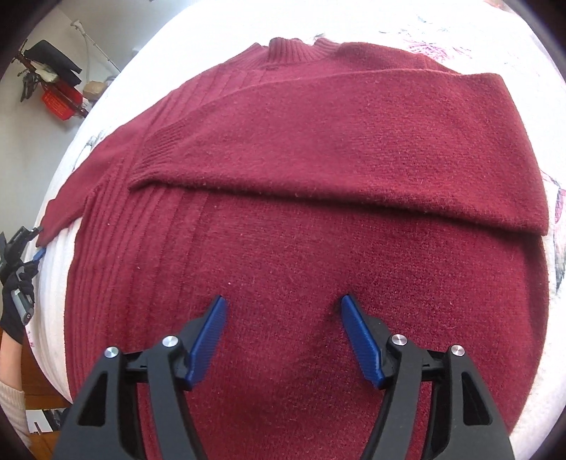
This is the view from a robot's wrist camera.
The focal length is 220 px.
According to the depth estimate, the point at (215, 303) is 100 millimeters from the camera.
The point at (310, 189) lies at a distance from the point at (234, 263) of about 58 millimeters.
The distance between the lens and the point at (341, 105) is 129 millimeters.
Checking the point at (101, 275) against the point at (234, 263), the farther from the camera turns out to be the point at (101, 275).
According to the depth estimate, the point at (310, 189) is 114 millimeters from the camera.
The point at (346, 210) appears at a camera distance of 112 millimeters.
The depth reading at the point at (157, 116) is 210 millimeters.
